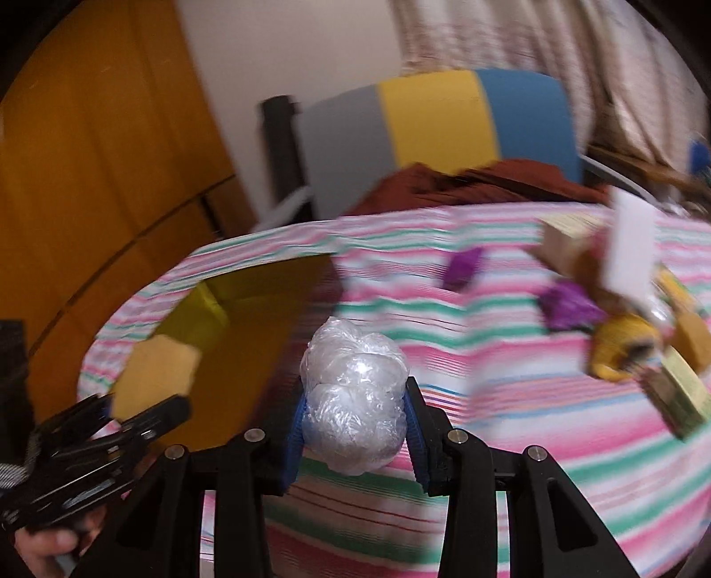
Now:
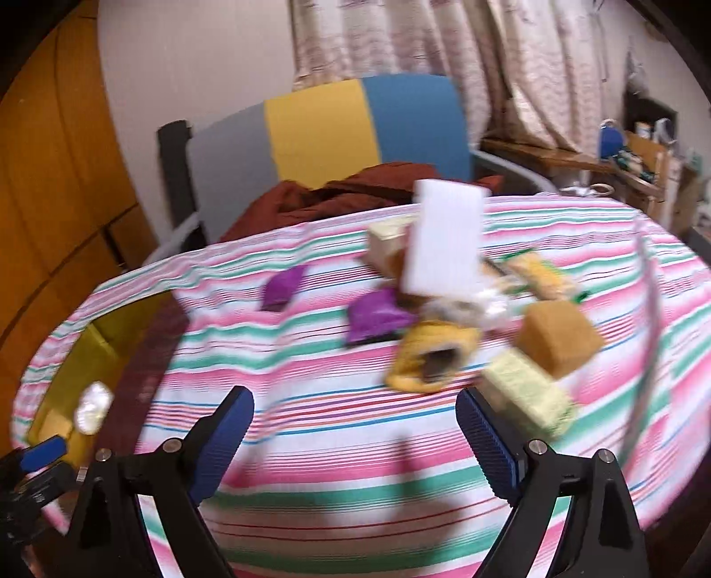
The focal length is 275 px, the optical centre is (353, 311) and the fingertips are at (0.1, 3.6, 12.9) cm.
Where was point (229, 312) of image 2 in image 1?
[402, 285]
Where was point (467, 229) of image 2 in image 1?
[647, 241]
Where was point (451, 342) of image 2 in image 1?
[649, 338]
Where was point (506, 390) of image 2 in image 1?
[675, 384]
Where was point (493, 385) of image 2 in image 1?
[664, 379]
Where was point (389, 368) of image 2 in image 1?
[588, 357]
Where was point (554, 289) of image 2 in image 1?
[684, 303]
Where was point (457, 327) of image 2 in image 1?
[649, 325]
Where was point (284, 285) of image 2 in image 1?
[473, 265]
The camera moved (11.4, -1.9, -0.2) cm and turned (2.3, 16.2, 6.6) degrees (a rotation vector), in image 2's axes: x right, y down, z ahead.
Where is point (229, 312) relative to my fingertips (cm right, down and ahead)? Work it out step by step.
Match in image 1: (402, 285)
Lens distortion: too large to triangulate
Estimated depth ≈ 30.8 cm
Right of the camera ≈ -15.0 cm
Down from the camera ≈ 0.1 cm
From the fingertips = (right, down, depth) − fingertips = (-15.0, 0.1, 30.8) − (0.1, 3.6, 12.9) = (-15.1, -3.5, 17.9) cm
Between the fingers? no
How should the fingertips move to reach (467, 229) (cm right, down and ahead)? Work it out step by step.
Match in image 1: (647, 241)
Lens distortion: too large to triangulate
Estimated depth ≈ 19.3 cm
Right of the camera ≈ 8.8 cm
Down from the camera ≈ -6.3 cm
From the fingertips = (right, down, depth) − fingertips = (8.8, -6.3, 19.3) − (0.1, 3.6, 12.9) = (8.7, -9.9, 6.4) cm
Between the fingers? no
